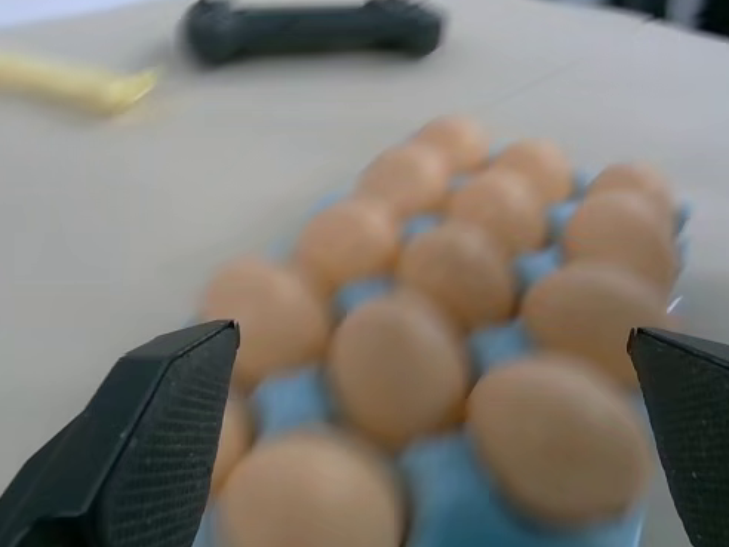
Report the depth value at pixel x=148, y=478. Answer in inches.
approx. 2.6 in
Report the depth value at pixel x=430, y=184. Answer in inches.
approx. 9.0 in
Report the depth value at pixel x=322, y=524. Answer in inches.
approx. 4.4 in
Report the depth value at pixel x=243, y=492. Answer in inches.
approx. 4.7 in
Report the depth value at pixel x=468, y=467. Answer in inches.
approx. 4.8 in
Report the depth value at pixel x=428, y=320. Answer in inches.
approx. 5.8 in
